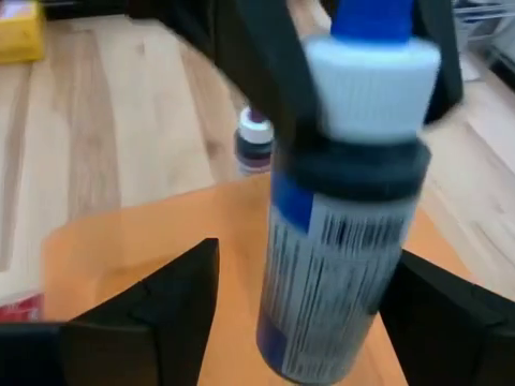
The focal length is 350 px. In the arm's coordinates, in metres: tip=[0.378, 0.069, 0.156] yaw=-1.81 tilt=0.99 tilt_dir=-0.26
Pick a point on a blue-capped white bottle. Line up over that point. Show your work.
Blue-capped white bottle: pixel (384, 154)
Going straight down, the gripper lands at: (295, 254)
Gap right in the picture ≈ 0.014 m
Gap up in the picture ≈ 0.000 m
Picture right, in the arm's axes = (cos(yaw), sin(yaw)) = (cos(-1.81), sin(-1.81)) = (-0.237, -0.972)
Picture up, in the arm's axes = (-sin(yaw), cos(yaw)) = (0.972, -0.237)
Move = gap right * picture right + gap up * picture up = 0.014 * (-0.237, -0.972) + 0.000 * (0.972, -0.237) = (-0.003, -0.014) m
New position = tip + move = (0.378, 0.069) + (-0.003, -0.014) = (0.375, 0.055) m
Distance to move = sqrt((-0.003)^2 + (-0.014)^2) = 0.014 m
Lined up before moving (within 0.02 m)? 0.014 < 0.02, so yes
